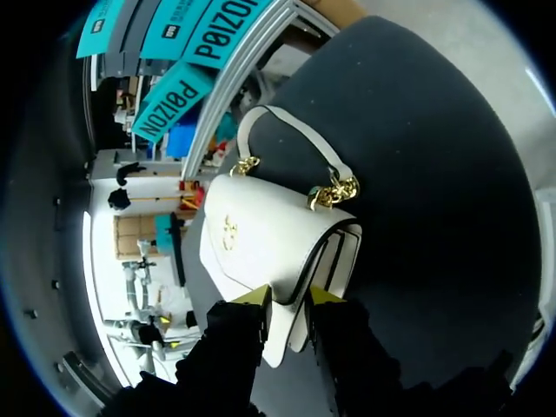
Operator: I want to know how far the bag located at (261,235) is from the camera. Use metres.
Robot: 0.131
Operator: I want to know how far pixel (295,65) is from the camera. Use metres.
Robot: 0.710
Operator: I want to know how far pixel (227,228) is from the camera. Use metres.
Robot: 0.169
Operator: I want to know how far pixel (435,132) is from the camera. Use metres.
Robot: 0.078
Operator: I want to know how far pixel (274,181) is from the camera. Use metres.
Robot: 0.206
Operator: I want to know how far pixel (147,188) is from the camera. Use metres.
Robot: 2.751
